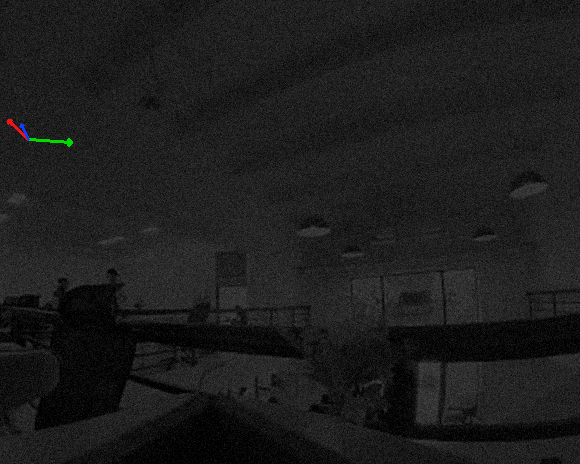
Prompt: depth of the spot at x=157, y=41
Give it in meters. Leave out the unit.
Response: 2.26

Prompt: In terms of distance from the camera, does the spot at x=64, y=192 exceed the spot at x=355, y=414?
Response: yes

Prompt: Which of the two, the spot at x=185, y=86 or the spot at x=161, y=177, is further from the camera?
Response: spot at x=161, y=177

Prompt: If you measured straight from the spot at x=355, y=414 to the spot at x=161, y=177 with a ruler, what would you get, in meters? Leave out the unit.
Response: 4.00

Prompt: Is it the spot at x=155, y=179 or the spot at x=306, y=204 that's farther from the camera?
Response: spot at x=306, y=204

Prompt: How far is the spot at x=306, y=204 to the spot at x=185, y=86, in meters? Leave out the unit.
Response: 3.64

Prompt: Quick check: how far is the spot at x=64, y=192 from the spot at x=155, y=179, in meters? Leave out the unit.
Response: 1.33

